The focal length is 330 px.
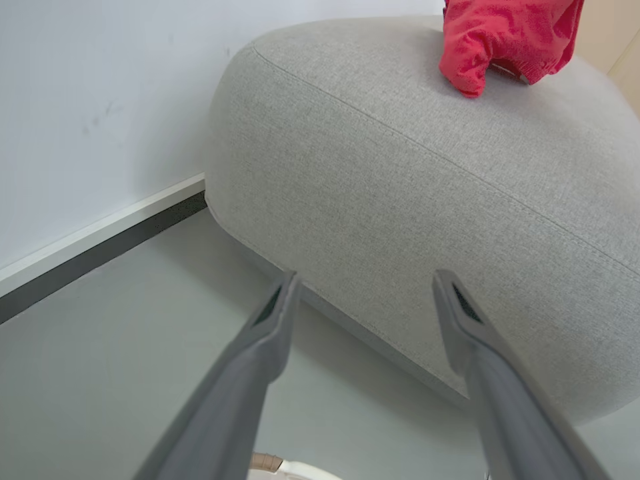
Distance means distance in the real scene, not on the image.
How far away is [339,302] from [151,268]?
0.307m

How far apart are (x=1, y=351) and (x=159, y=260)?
0.680 ft

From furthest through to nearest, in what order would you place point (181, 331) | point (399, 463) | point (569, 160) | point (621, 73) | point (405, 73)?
1. point (621, 73)
2. point (181, 331)
3. point (399, 463)
4. point (405, 73)
5. point (569, 160)

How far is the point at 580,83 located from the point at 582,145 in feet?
0.679

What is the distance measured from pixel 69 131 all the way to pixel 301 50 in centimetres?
26.4

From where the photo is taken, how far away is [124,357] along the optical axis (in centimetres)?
41.7

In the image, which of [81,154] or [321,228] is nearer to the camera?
[321,228]

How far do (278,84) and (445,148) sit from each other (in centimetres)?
17.2

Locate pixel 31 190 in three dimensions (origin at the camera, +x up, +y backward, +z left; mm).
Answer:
(53, -375, 310)

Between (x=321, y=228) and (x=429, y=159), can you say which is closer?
(x=429, y=159)

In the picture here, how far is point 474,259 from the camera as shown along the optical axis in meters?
0.268

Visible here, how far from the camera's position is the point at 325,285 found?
1.266ft

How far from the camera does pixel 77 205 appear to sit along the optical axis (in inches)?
16.89

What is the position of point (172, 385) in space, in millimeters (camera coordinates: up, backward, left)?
(-177, -405, 179)

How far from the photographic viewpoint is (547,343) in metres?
0.261

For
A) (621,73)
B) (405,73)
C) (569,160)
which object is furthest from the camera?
(621,73)

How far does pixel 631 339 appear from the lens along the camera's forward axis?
23.3cm

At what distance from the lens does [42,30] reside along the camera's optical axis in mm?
307

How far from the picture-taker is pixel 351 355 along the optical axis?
0.477 meters

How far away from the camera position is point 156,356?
1.396 feet

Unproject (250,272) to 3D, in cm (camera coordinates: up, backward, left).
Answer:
(-5.3, -54.5, 11.2)

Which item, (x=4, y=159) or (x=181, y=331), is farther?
(x=181, y=331)

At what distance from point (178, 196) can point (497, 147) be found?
1.553 ft
